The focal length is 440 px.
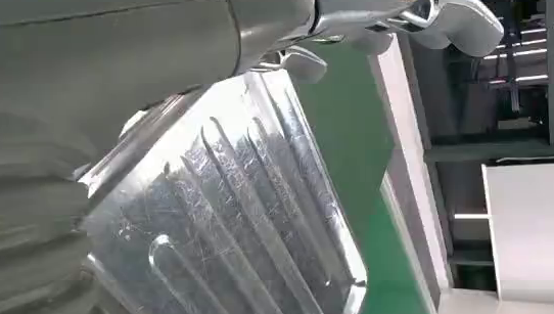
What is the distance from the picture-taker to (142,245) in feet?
0.734

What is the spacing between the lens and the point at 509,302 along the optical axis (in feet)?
8.308

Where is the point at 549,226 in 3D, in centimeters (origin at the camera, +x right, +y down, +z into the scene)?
(149.6, 37.9, 221.9)

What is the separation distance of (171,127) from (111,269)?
8.0 cm

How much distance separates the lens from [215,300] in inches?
10.55

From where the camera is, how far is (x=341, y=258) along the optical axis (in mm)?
411

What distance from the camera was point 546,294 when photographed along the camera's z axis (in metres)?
2.369

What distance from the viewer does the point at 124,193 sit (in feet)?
0.712

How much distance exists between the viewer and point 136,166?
0.736 ft

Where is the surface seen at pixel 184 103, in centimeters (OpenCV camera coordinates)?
(-5.1, -3.0, 25.7)

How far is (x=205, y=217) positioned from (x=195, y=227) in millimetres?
10

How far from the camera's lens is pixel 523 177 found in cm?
220.0

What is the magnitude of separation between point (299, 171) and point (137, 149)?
169 millimetres

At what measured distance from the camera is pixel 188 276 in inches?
9.83

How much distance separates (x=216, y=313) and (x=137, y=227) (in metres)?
0.082

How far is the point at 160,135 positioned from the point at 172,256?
64 millimetres

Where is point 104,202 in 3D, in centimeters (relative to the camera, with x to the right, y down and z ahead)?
(-7.7, 2.1, 20.8)
